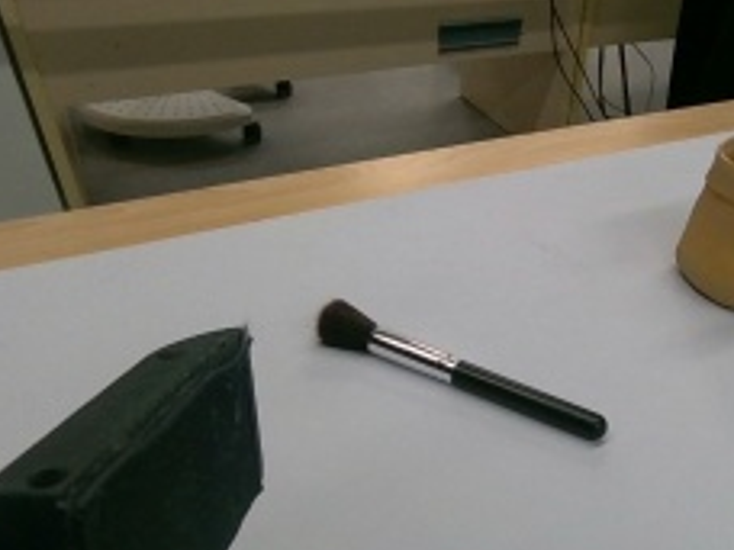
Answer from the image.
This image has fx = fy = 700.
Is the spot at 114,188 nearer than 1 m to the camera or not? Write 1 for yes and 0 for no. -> 0
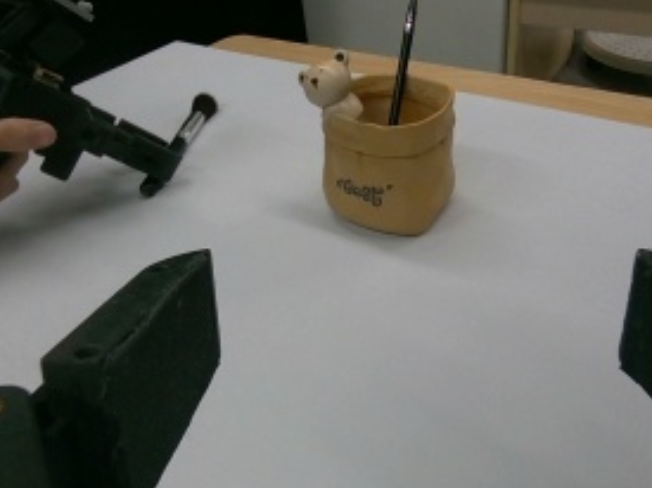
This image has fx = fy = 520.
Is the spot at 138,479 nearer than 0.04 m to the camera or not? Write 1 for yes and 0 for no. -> 0
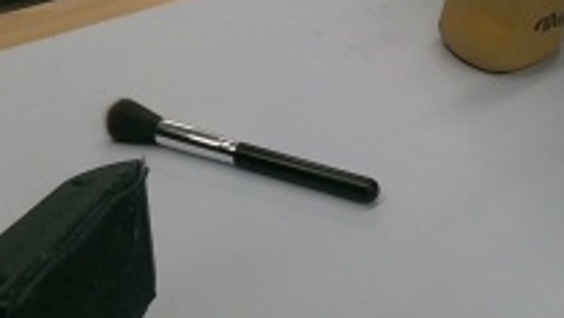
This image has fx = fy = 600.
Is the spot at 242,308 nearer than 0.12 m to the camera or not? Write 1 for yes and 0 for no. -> 0
